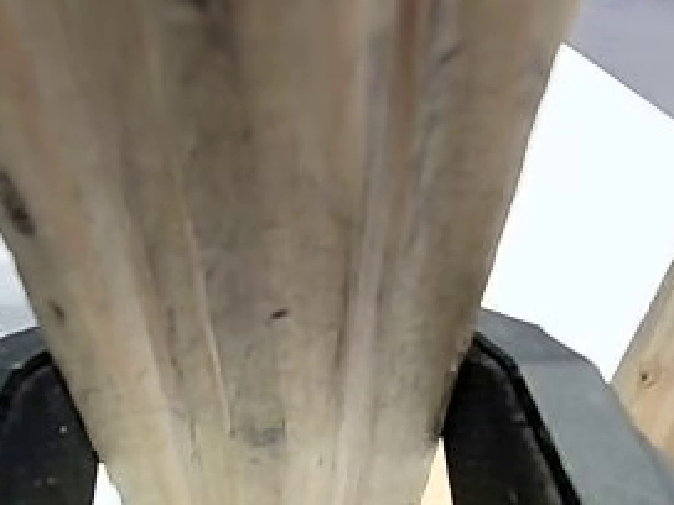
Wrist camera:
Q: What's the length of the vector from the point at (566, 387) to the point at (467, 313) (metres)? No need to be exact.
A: 0.01
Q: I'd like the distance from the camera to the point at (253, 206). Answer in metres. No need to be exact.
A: 0.06
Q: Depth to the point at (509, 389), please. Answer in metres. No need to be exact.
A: 0.07
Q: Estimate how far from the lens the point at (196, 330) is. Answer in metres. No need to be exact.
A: 0.07
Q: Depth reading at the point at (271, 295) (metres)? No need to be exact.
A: 0.07
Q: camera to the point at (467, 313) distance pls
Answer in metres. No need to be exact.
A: 0.07
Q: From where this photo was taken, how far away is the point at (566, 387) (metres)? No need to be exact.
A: 0.07
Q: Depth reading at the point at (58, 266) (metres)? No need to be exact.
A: 0.06
